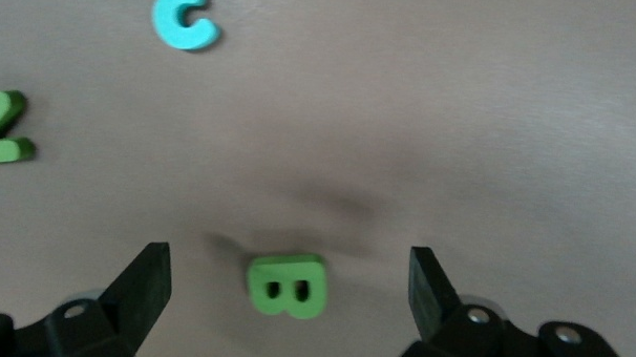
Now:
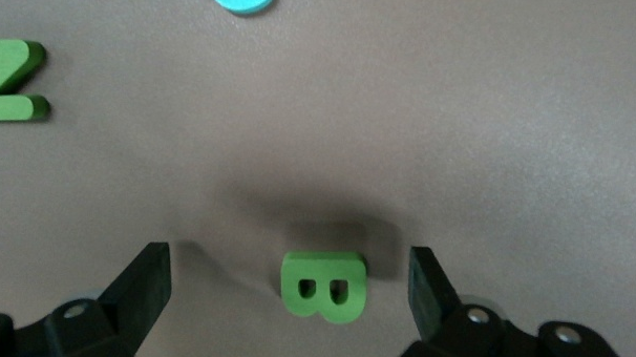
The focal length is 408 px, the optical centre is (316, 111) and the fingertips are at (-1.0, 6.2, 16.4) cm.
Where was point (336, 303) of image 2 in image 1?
[300, 301]
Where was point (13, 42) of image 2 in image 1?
out of view
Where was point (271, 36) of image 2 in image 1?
[221, 67]
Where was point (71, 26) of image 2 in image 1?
[45, 74]
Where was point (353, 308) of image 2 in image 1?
[315, 304]
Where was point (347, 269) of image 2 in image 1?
[308, 270]
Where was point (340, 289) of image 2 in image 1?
[304, 288]
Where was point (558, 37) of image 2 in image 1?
[485, 43]
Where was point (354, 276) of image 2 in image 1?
[314, 276]
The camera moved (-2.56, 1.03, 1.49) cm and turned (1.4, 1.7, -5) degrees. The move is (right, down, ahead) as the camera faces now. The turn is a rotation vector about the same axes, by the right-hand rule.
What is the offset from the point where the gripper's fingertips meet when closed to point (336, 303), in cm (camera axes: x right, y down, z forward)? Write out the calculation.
Same point in image 1: (300, 301)
Lens distortion: small
With the camera's turn undone = (300, 301) rotated by (-1.4, -1.7, 5) degrees = (270, 311)
Parallax in x = 270 - 336 = -66 px
Pixels from centre = 270 - 316 = -46 px
Depth = (focal length × move right - pixels from centre × move ahead) / parallax = (408 × (-2.56) - (-46) × 1.49) / (-66) = (-1044.48 - (-68.54)) / (-66) = -975.94 / (-66) = 14.8 cm
Right of the camera = (x - centre x) × depth / focal length = (336 - 316) × 14.8 / 408 = 0.7 cm
Down from the camera = (y - centre y) × depth / focal length = (303 - 111) × 14.8 / 408 = 7.0 cm
From the fingertips = (right, down, depth) - fingertips = (0.7, 7.0, 14.8) - (-1.0, 6.2, 16.4) = (1.7, 0.8, -1.6) cm
Between the fingers? yes
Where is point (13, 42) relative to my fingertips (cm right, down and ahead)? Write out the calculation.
Same point in image 1: out of view, so can't triangulate
Depth ≈ 14.6 cm
Right of the camera ≈ -11.0 cm
Down from the camera ≈ -2.5 cm
From the fingertips = (right, down, depth) - fingertips = (-11.0, -2.5, 14.6) - (-1.0, 6.2, 16.4) = (-10.0, -8.7, -1.8) cm
Between the fingers? no
